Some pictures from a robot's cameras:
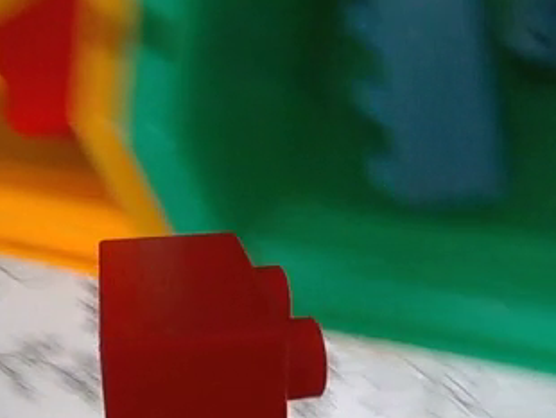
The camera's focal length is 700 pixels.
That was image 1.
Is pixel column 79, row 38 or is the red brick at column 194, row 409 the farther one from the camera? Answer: pixel column 79, row 38
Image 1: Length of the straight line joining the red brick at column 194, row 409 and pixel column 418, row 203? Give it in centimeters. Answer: 8.8cm
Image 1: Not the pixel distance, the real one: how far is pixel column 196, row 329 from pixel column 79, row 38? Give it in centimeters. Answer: 12.0cm
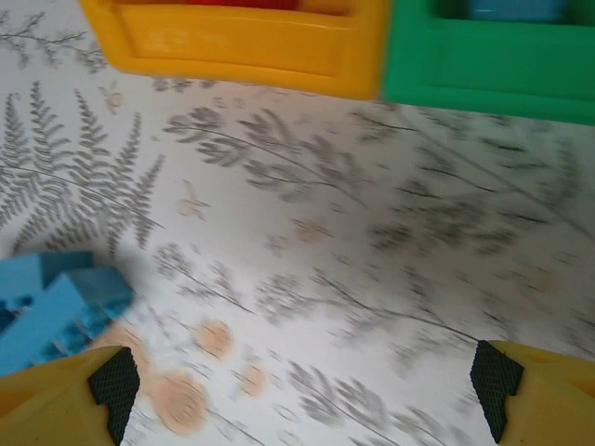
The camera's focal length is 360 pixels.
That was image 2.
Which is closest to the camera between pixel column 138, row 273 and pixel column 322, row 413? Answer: pixel column 322, row 413
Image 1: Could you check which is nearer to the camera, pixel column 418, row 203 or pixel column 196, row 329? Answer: pixel column 196, row 329
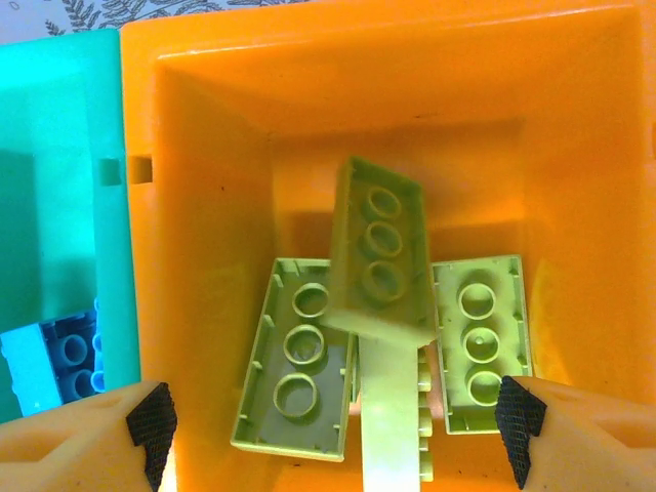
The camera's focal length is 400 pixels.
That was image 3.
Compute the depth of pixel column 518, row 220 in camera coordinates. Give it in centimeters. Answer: 15.0cm
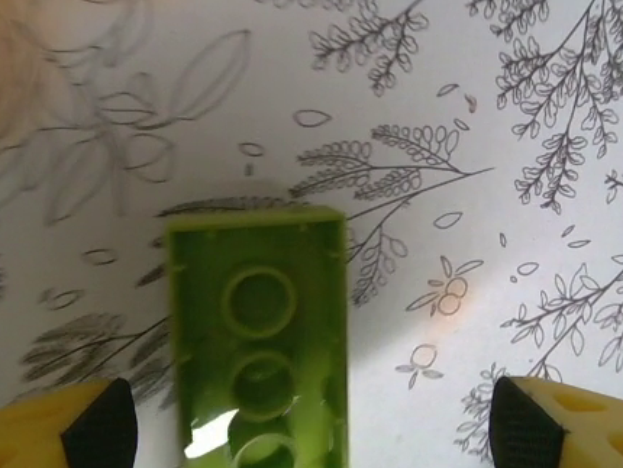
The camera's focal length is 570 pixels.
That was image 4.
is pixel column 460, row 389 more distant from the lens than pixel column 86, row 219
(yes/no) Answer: yes
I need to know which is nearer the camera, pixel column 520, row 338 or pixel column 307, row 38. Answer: pixel column 307, row 38
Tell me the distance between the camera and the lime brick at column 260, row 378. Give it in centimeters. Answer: 10.7cm
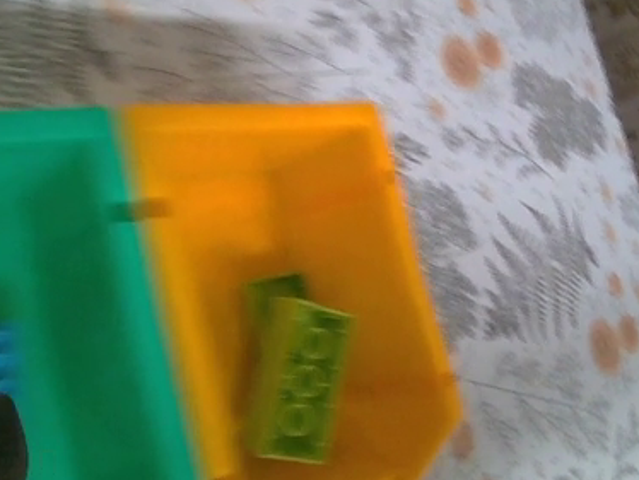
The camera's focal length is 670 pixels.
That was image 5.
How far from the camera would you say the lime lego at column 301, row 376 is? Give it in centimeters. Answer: 28.8cm
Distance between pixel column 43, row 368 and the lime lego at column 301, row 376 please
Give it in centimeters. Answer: 10.2cm
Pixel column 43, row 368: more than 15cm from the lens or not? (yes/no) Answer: yes
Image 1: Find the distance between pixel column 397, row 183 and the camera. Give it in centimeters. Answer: 14.5cm
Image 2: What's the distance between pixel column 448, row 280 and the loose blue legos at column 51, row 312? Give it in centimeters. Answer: 17.6cm
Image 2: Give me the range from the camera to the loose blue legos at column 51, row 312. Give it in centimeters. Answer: 16.2cm
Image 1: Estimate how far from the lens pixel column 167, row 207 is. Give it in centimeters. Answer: 12.9cm
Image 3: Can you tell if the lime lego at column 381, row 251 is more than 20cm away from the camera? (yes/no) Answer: no
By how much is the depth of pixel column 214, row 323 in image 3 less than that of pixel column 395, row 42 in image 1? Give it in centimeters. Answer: 3.1cm
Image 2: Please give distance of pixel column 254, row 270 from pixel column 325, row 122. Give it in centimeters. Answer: 7.7cm
